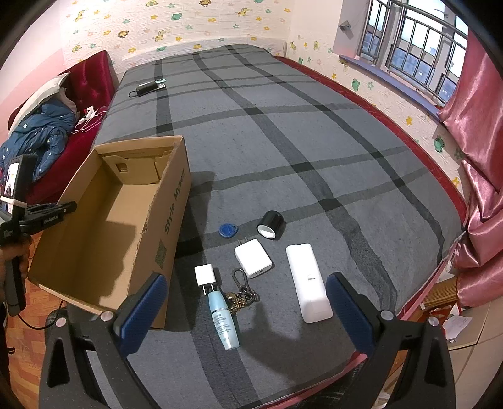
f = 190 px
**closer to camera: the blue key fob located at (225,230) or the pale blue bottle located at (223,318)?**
The pale blue bottle

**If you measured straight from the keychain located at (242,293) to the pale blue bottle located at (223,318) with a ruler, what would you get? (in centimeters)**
5.4 centimeters

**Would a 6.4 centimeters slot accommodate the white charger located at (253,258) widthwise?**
Yes

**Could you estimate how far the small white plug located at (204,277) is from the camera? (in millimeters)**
269 millimeters

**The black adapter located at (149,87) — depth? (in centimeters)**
70.8 centimeters

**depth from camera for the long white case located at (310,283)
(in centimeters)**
27.1 centimeters

